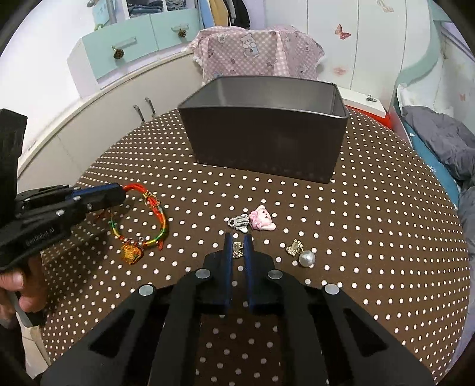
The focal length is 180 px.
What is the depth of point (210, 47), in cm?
74.8
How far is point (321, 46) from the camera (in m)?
0.88
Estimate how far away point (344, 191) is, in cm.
14.7
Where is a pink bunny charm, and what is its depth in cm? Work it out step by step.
Position in the image: (263, 220)
Edges: (251, 226), (270, 215)
Span in the image = √((270 - 251)² + (226 - 215)²) = 22 px
True span ≈ 1.7 cm
Depth = focal length · true span / span in the image = 180 · 1.7 / 22 = 13.9 cm
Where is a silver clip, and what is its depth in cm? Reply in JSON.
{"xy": [237, 223], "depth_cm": 13.6}
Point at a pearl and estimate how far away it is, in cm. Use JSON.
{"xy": [307, 258], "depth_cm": 10.9}
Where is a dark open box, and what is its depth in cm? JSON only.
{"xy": [264, 137], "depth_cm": 13.8}
